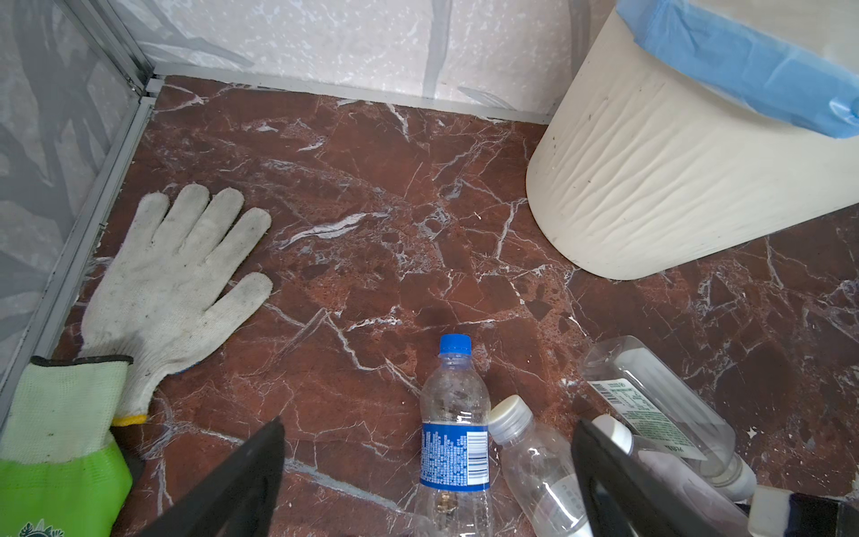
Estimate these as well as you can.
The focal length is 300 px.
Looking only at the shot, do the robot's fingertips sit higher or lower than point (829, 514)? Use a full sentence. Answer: In the shot, the robot's fingertips appear higher than point (829, 514).
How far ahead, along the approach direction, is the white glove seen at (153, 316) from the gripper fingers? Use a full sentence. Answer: Along the gripper's pointing direction, the white glove seen at (153, 316) lies ahead of the fingertips by 0.168 meters.
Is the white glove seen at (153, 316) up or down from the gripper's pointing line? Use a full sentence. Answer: In the gripper frame, pointing straight at the white glove seen at (153, 316) requires the gripper to move down.
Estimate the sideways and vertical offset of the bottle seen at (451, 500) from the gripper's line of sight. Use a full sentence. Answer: The gripper is lined up with the bottle seen at (451, 500) once it moves 0.019 meters to the right and 0.158 meters down.
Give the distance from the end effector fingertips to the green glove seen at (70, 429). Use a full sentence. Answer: The green glove seen at (70, 429) sits 0.306 meters from the gripper's fingertips.
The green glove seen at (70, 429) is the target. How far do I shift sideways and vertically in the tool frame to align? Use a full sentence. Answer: To line the gripper up with the green glove seen at (70, 429) in its own frame, it should move 0.267 meters to the left and 0.116 meters down.
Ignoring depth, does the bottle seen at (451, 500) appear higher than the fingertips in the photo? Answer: No.
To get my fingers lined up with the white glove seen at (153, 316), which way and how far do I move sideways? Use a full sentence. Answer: The arm's lateral step to align the jaws with the white glove seen at (153, 316) is 0.246 meters to the left.
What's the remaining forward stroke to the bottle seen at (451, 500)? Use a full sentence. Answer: In the pointing direction, the distance still to close between the jaws and the bottle seen at (451, 500) is 0.066 meters.
